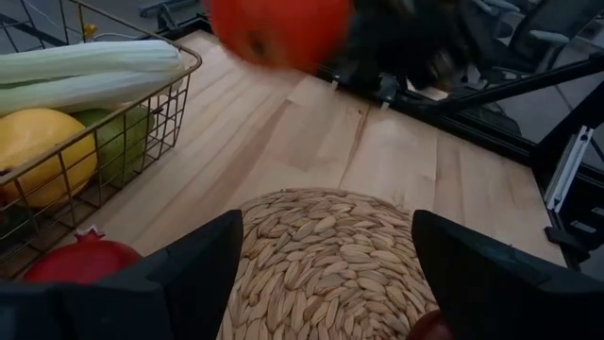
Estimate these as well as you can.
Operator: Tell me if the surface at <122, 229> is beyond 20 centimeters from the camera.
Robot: yes
